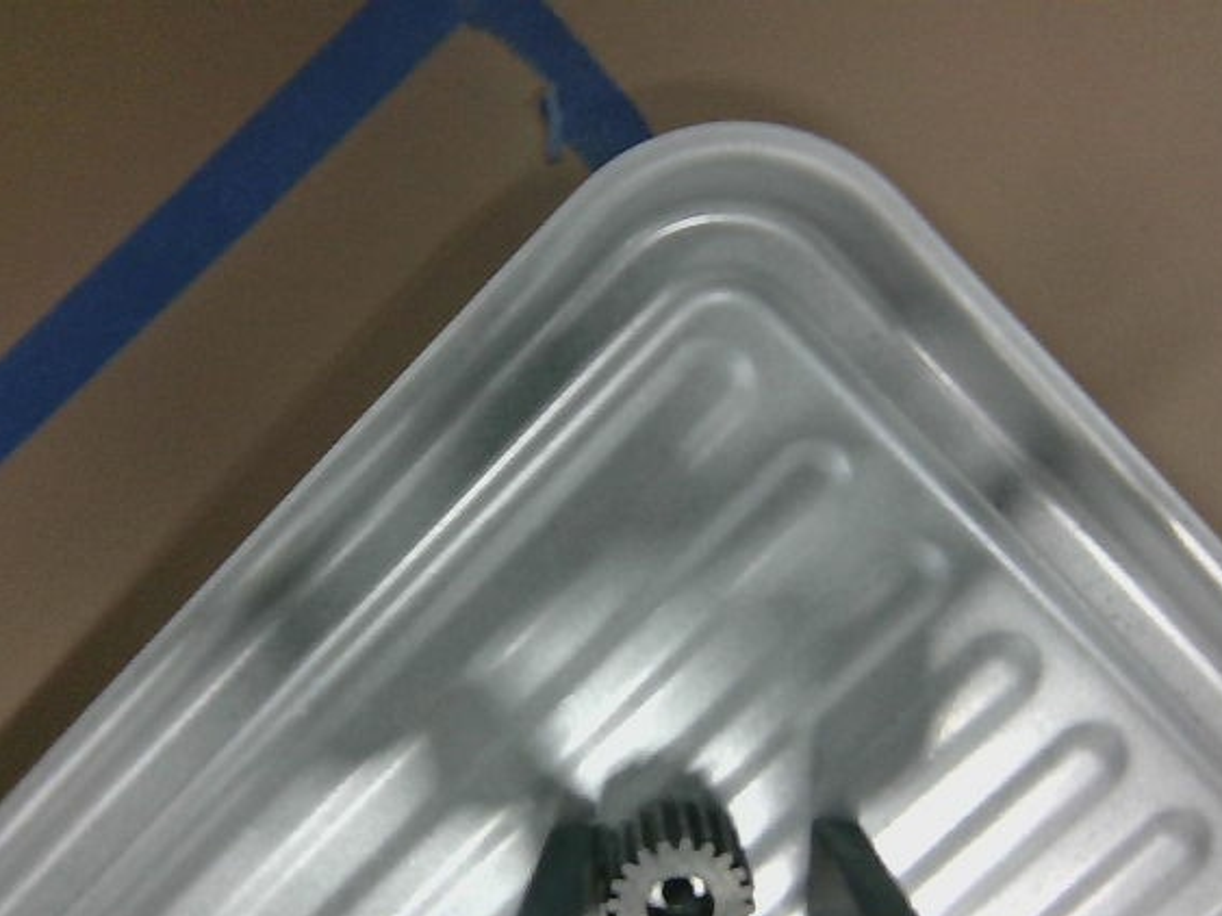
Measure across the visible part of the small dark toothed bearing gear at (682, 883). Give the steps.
Actual size ≈ 2.0 cm
Opposite edges: (611, 883), (749, 883)
Size in pixels = 749 - 611 = 138 px
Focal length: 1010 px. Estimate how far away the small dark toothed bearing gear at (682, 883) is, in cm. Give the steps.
Depth = focal length · actual size / size in pixels = 1010 · 2.0 / 138 = 14.6 cm
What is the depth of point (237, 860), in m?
0.150
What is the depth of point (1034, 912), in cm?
15.6
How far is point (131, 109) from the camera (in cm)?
13.3
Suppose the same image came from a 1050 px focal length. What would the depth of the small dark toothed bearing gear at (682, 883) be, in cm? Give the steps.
Depth = focal length · actual size / size in pixels = 1050 · 2.0 / 138 = 15.2 cm
